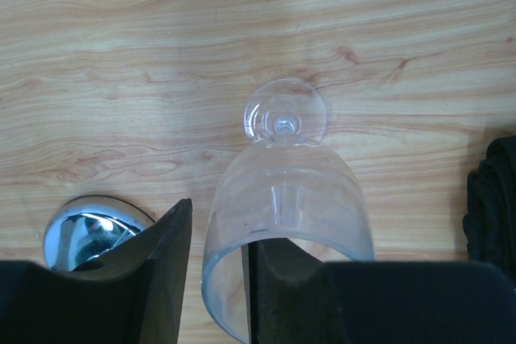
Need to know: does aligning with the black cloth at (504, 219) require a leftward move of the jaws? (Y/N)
N
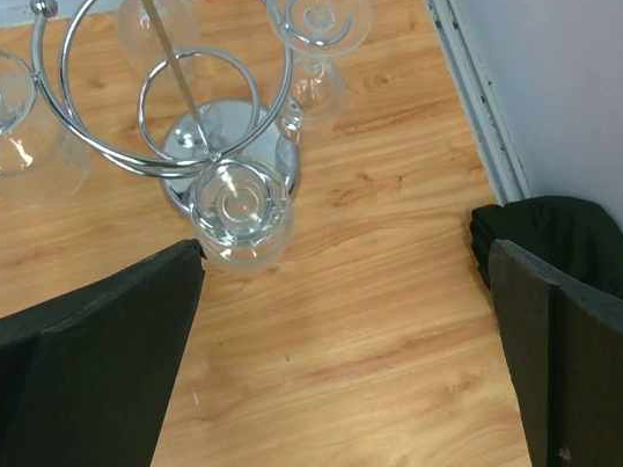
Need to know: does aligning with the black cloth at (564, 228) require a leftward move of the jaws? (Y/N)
N
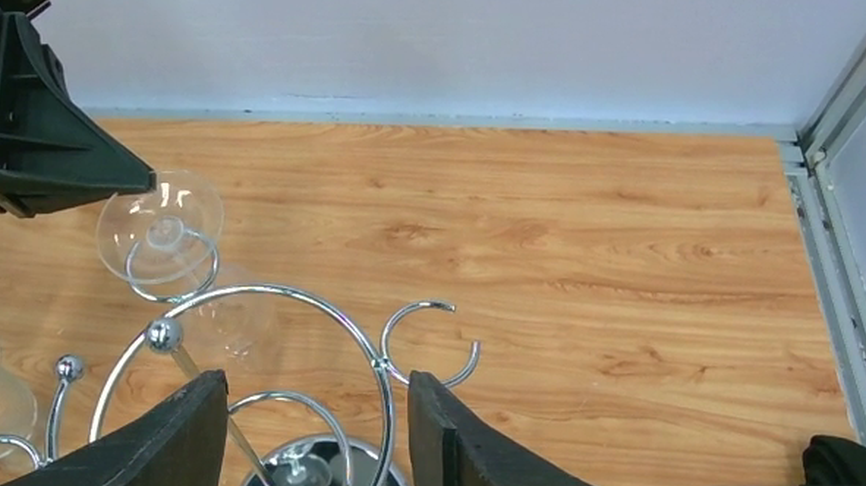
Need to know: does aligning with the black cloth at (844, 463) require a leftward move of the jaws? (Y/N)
N
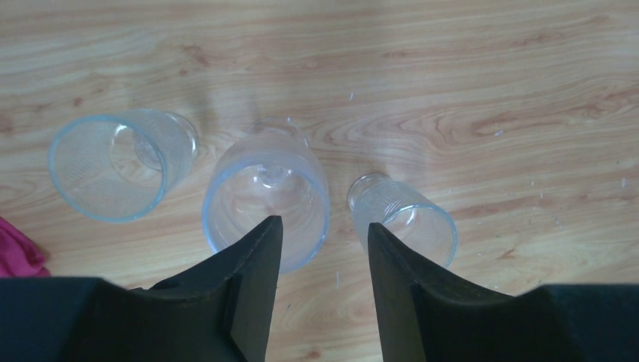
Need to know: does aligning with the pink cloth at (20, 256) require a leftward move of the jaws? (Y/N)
Y
